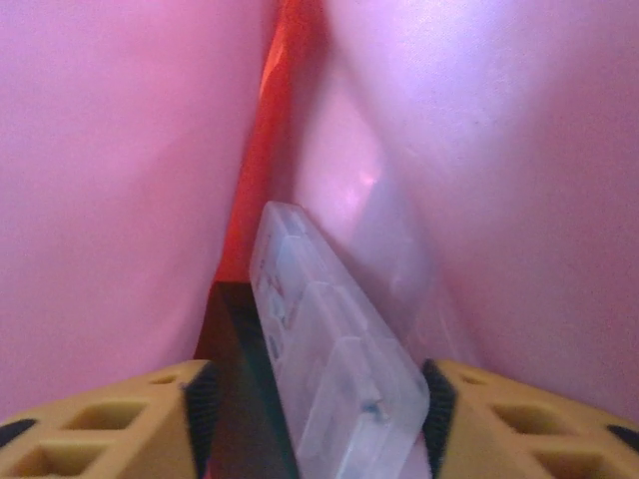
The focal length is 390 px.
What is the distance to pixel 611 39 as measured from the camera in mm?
65

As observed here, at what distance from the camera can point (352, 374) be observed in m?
0.085

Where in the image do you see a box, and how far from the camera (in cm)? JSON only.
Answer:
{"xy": [334, 359], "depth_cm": 9.4}

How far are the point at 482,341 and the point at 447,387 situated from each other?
0.016m

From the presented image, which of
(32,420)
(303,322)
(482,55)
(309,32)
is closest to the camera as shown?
(32,420)

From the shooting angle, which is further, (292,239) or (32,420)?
(292,239)

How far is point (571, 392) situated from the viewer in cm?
7.2

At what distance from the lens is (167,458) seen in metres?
0.066

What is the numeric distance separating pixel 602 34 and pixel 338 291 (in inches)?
3.19

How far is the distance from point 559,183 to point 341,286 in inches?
2.47

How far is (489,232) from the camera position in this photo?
0.085m

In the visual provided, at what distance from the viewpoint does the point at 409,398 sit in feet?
0.264

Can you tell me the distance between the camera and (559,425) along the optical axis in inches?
2.58

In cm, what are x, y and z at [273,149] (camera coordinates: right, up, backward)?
(-2.2, 4.1, -17.9)

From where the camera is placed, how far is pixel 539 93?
75mm

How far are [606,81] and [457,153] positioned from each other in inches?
1.22

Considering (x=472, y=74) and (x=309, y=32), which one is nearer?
(x=472, y=74)

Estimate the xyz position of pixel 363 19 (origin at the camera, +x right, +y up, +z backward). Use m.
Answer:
(0.013, 0.068, -0.120)
